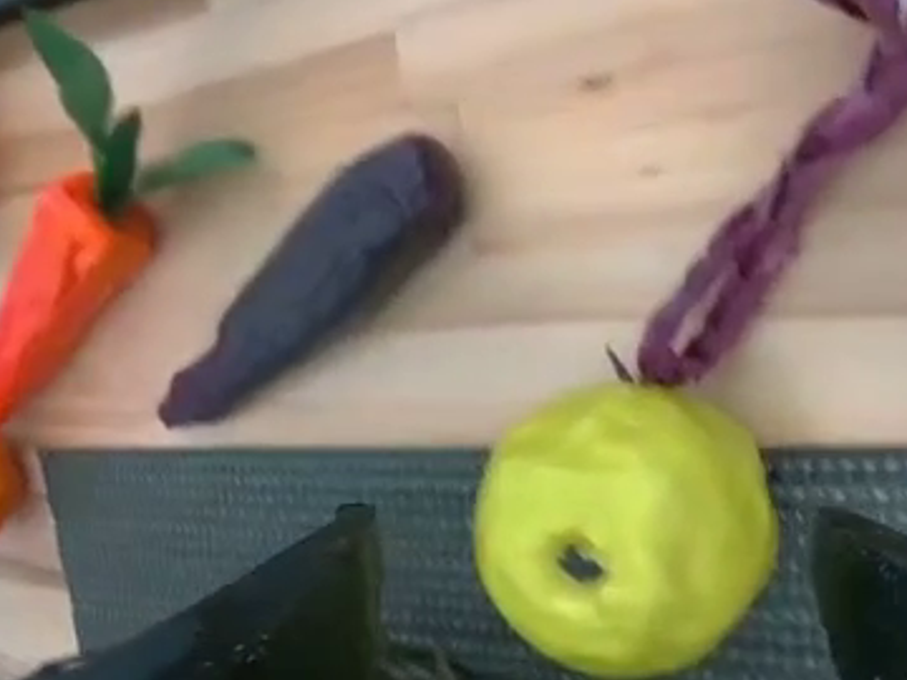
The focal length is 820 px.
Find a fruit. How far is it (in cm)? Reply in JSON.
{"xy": [626, 532], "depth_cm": 18.8}
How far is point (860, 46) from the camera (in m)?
0.21
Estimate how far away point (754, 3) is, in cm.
21.9
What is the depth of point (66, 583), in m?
0.40
